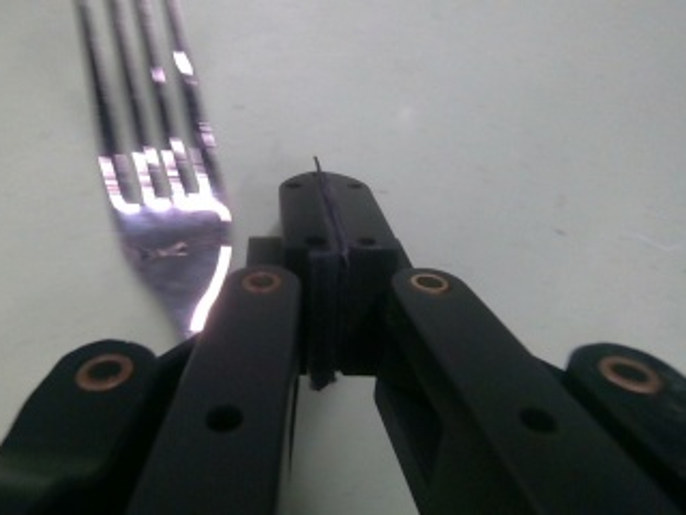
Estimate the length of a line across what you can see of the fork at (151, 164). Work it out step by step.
Actual size ≈ 2.5 cm
Edge pixels: (101, 175), (212, 151)
Size in the image = sqrt((212 - 101)^2 + (175 - 151)^2) = 114 px
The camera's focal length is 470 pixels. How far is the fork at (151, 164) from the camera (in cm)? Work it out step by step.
Depth = focal length * actual size / size in the image = 470 * 2.5 / 114 = 10.3 cm
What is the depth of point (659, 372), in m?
0.061
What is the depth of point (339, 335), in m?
0.084
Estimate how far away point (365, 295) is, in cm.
8.2
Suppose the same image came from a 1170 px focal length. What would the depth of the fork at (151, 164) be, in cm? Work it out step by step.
Depth = focal length * actual size / size in the image = 1170 * 2.5 / 114 = 25.7 cm
